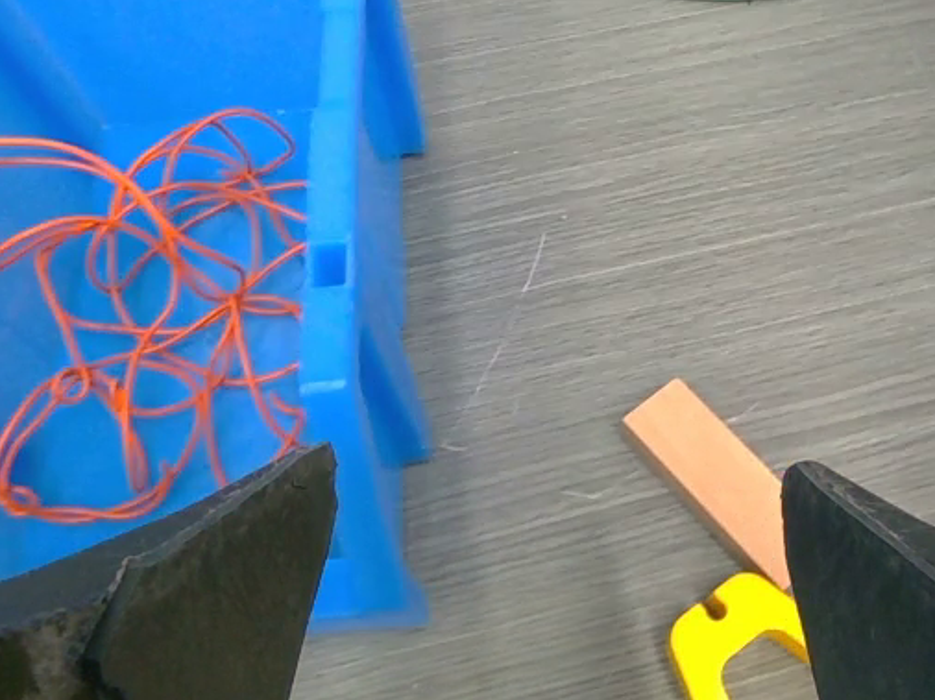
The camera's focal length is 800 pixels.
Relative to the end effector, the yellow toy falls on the right.
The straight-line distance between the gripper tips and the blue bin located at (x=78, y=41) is 11.1 in.
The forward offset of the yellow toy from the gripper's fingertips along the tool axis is 0.7 in.
